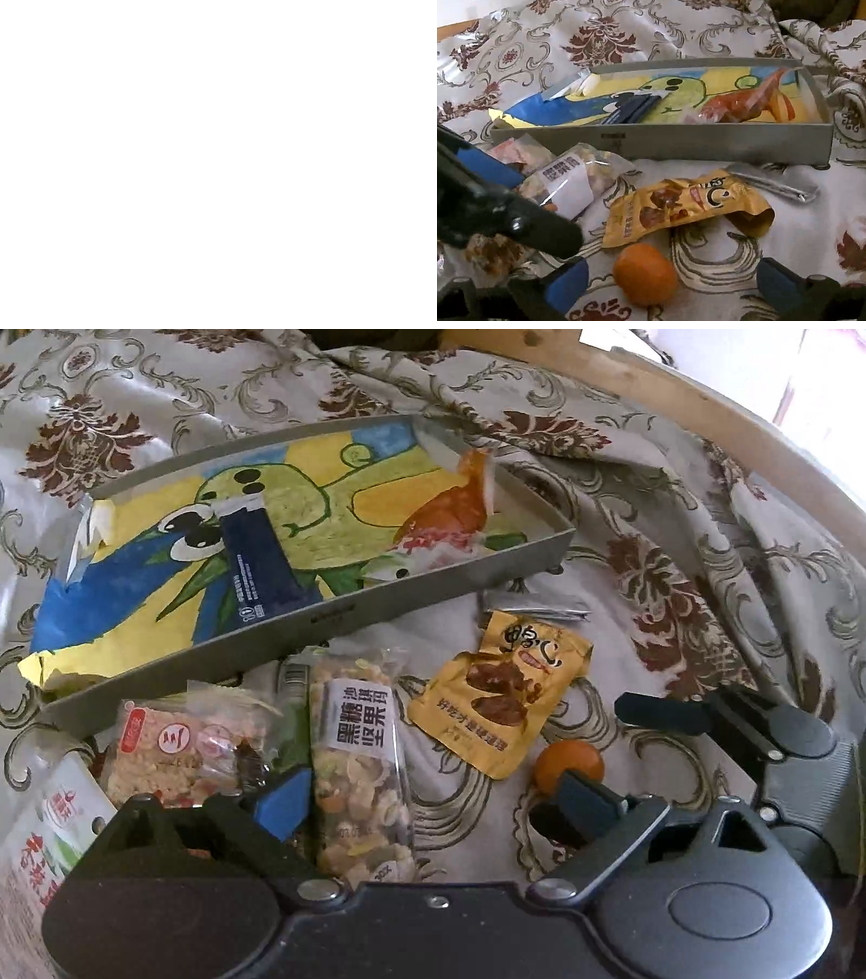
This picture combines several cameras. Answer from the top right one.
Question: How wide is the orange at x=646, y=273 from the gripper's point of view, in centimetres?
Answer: 2.9 centimetres

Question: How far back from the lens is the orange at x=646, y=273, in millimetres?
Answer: 147 millimetres

